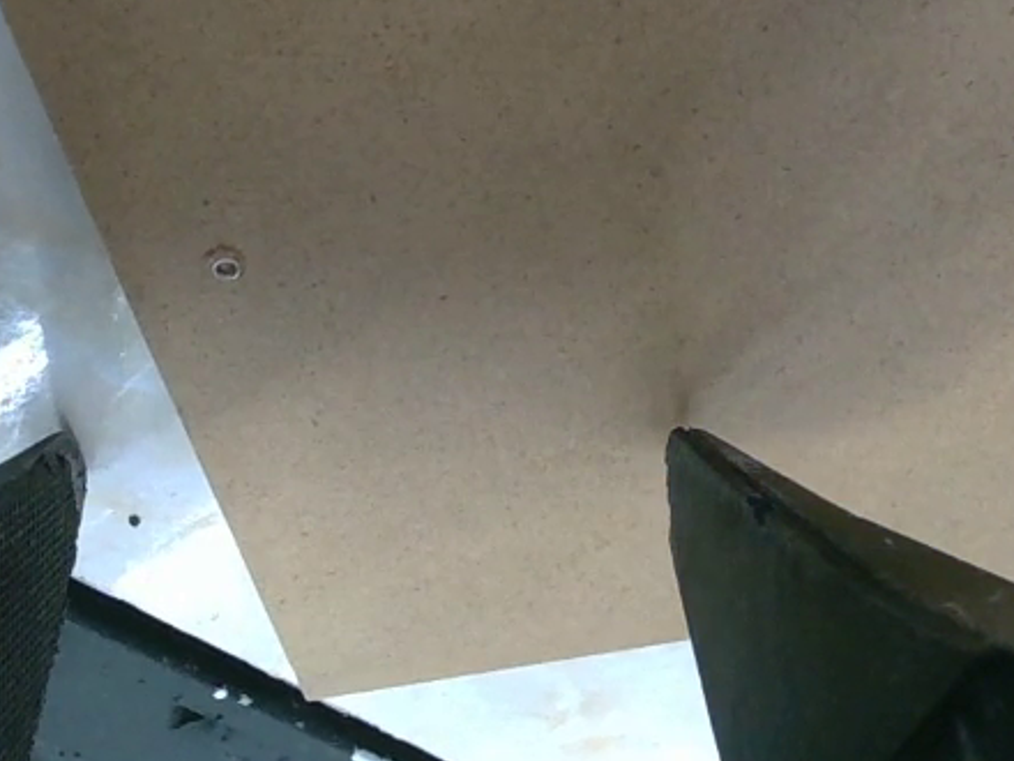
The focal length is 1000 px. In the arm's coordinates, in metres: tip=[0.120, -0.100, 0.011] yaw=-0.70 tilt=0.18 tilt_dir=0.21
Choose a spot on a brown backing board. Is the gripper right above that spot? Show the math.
Brown backing board: pixel (740, 104)
Where the gripper would land: (371, 440)
Offset right in the picture ≈ 0.043 m
Offset up in the picture ≈ 0.056 m
Picture right, in the arm's axes = (cos(yaw), sin(yaw)) = (cos(-0.70), sin(-0.70)) = (0.765, -0.644)
Picture up, in the arm's axes = (-sin(yaw), cos(yaw)) = (0.644, 0.765)
Move = offset right · picture right + offset up · picture up = 0.043 · (0.765, -0.644) + 0.056 · (0.644, 0.765) = (0.069, 0.015) m
Target = tip + move = (0.120, -0.100) + (0.069, 0.015) = (0.189, -0.085) m
Distance to move = √(0.069² + 0.015²) = 0.071 m
Lined up (within 0.02 m)? 0.071 ≥ 0.02, so no
